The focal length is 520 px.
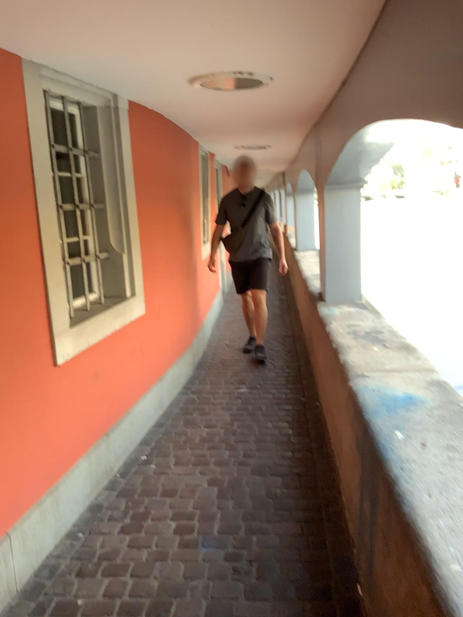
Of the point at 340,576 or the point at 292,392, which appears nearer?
the point at 340,576

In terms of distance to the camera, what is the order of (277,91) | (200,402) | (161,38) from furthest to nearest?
(200,402)
(277,91)
(161,38)

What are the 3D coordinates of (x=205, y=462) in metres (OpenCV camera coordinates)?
(-0.15, 0.85, 2.81)

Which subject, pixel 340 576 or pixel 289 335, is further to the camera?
pixel 289 335

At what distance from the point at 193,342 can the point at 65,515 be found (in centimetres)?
231

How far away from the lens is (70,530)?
7.54 ft

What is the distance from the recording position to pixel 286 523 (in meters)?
2.27

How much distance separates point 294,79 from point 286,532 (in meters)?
2.01

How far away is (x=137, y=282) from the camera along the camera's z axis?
3.06 meters

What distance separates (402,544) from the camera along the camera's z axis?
128cm

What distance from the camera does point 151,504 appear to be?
2457 mm

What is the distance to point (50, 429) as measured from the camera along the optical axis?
220 centimetres

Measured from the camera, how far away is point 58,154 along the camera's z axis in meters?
2.50

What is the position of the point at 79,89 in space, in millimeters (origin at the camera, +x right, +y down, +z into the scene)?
(-734, -1045, 2477)

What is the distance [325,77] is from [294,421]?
6.59 feet

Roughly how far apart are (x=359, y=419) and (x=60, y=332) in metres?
1.31

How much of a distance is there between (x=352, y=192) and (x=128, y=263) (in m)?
1.69

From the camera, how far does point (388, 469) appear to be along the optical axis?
4.92 ft

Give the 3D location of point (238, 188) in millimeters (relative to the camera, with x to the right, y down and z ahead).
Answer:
(54, -1023, 4441)

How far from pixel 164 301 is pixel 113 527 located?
168 cm

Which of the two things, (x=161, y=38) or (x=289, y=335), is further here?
(x=289, y=335)

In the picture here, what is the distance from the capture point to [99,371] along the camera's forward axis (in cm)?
264

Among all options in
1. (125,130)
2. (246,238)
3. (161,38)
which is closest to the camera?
(161,38)
